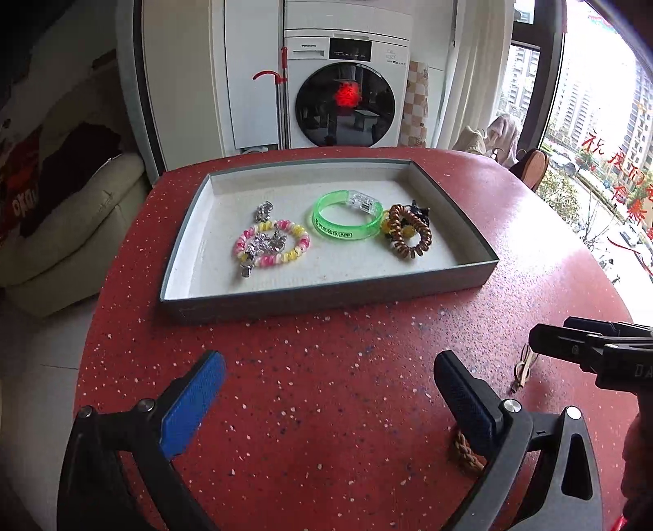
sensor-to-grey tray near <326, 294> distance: 178 millimetres.
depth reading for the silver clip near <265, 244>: 230 millimetres.
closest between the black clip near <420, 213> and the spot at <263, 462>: The spot at <263, 462>.
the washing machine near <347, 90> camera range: 927 millimetres.
